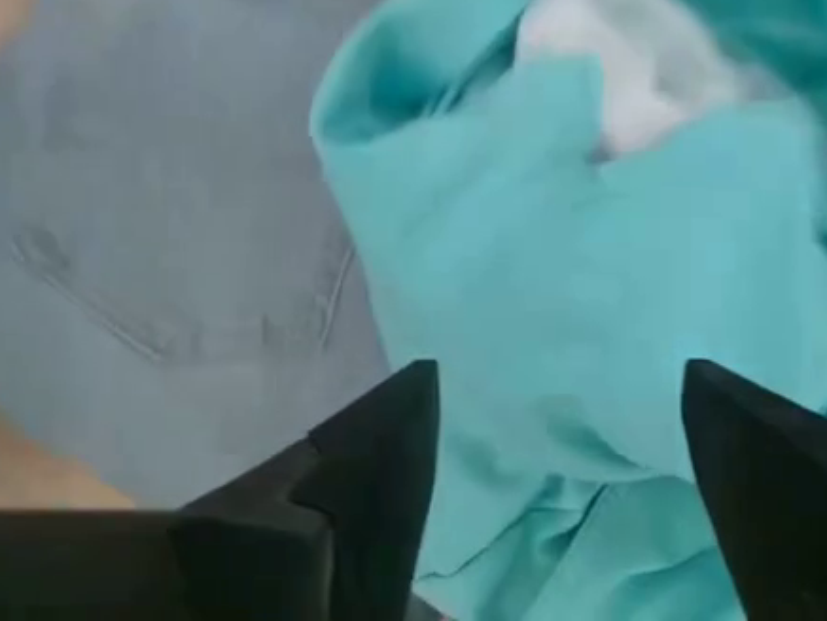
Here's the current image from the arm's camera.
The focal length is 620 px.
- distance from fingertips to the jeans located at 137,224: 203 millimetres
